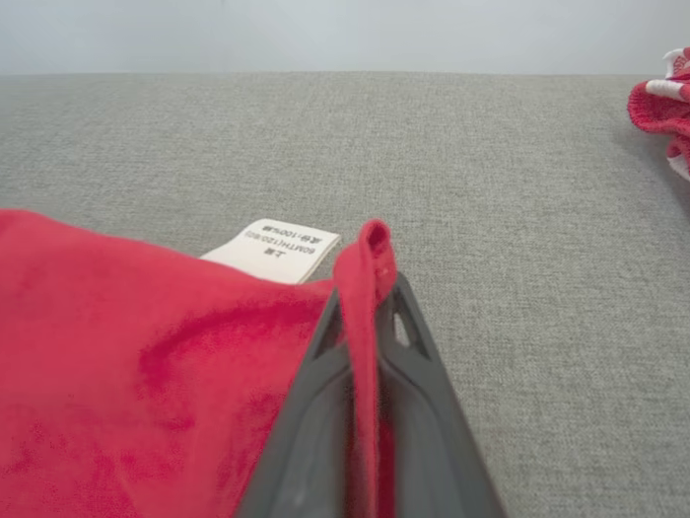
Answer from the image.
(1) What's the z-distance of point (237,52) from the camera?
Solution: 48.1 cm
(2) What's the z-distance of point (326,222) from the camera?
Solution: 18.9 cm
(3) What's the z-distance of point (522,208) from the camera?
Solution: 19.2 cm
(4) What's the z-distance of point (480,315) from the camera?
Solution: 15.7 cm
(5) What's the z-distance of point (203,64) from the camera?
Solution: 49.6 cm
